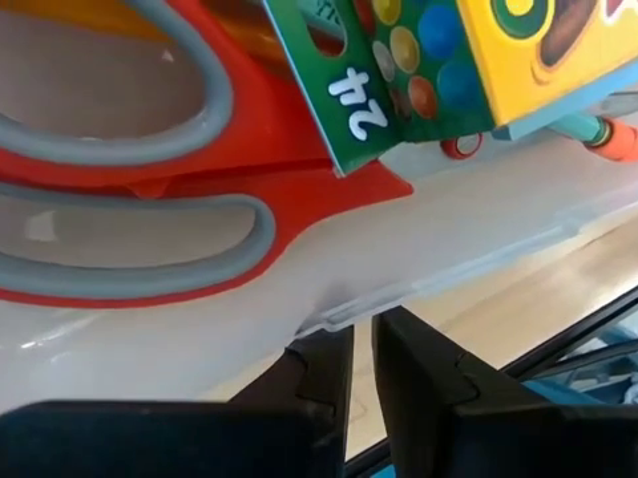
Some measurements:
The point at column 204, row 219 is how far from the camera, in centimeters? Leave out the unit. 12.4
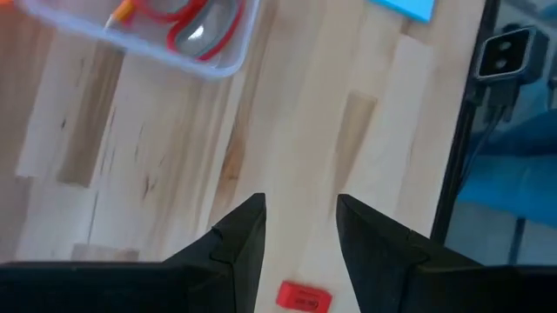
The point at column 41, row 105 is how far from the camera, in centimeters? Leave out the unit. 18.8
